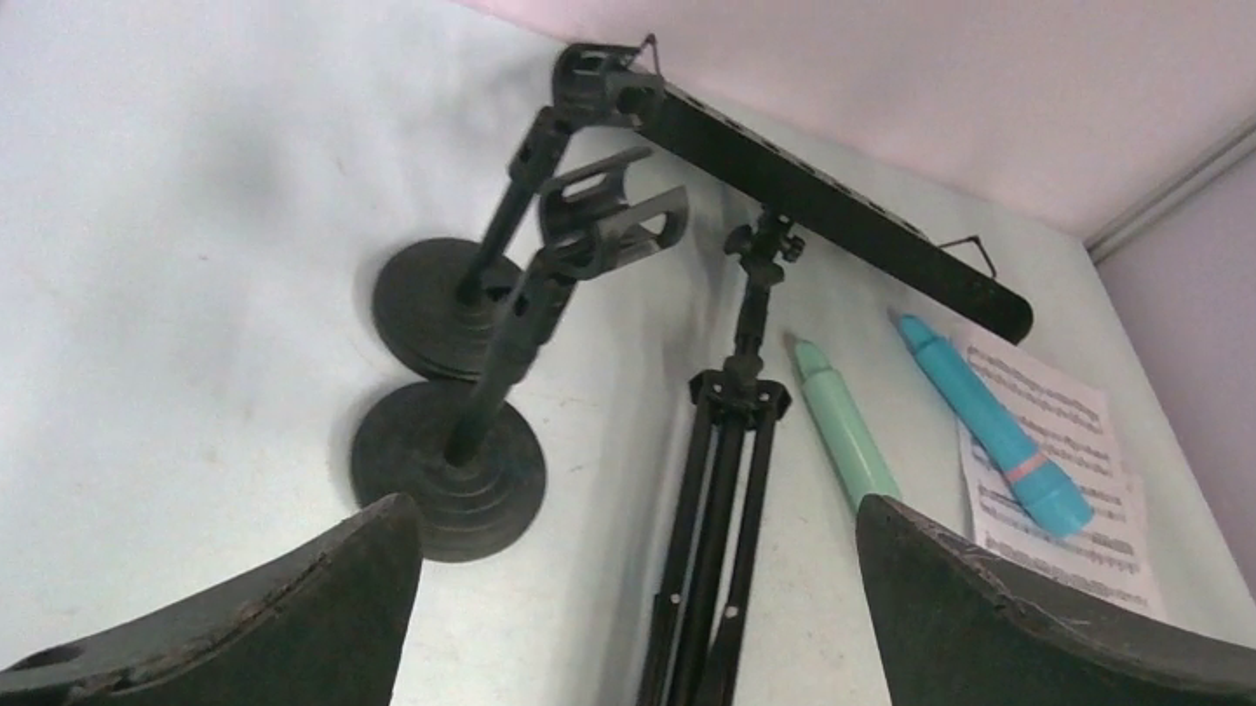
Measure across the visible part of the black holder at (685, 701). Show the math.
Real size: about 5.1 cm
Edge pixels: (675, 520), (759, 535)
Size in the image = sqrt((759 - 675)^2 + (535 - 520)^2) = 85 px
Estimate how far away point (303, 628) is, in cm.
9.7
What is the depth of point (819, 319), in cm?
66.1
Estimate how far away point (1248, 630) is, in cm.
71.4
